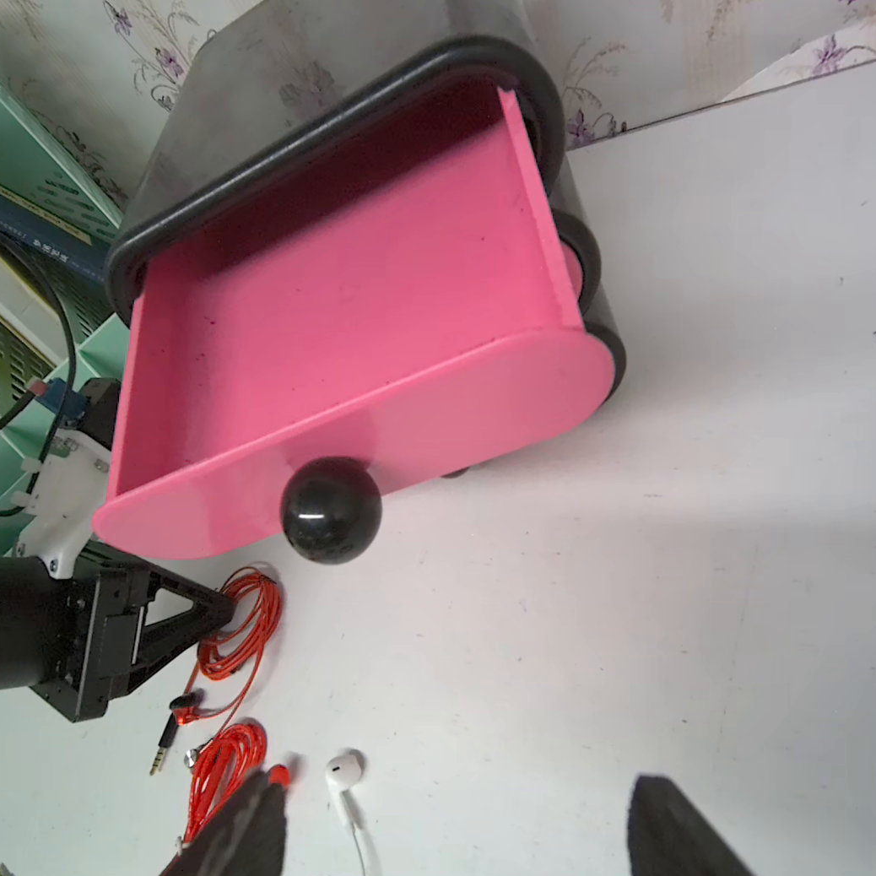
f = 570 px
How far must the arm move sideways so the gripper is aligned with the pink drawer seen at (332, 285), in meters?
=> 0.050 meters to the left
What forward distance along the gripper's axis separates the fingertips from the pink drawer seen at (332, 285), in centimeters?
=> 18.8 centimeters
